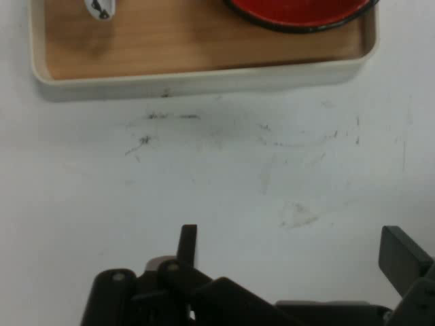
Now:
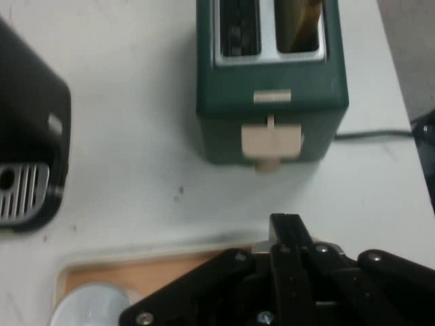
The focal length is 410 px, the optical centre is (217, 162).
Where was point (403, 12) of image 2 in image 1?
out of view
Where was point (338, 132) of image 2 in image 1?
out of view
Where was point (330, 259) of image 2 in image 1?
on the gripper
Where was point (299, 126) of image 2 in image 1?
out of view
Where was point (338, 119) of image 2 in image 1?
out of view
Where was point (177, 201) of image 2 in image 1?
out of view
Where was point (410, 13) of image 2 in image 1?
out of view
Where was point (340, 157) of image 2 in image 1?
out of view
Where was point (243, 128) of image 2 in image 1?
out of view
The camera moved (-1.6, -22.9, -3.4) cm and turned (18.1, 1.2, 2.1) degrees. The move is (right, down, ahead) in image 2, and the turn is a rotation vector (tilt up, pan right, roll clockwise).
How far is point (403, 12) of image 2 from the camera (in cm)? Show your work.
Match in image 1: out of view, so can't triangulate
Depth by eye ≈ 125.5 cm
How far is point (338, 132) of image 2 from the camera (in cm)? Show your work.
Match in image 1: out of view, so can't triangulate
Depth by eye ≈ 49.5 cm
